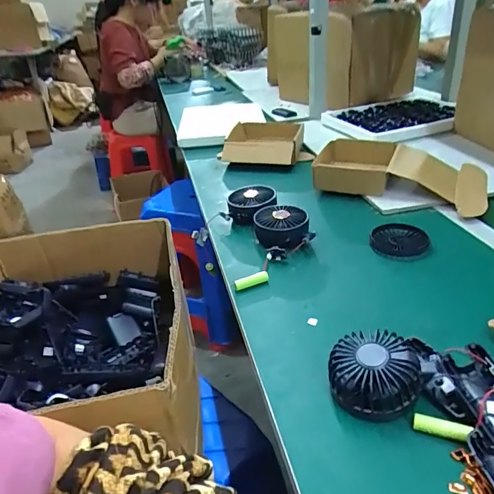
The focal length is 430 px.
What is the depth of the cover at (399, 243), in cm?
66.9
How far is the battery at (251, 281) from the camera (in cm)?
59.9
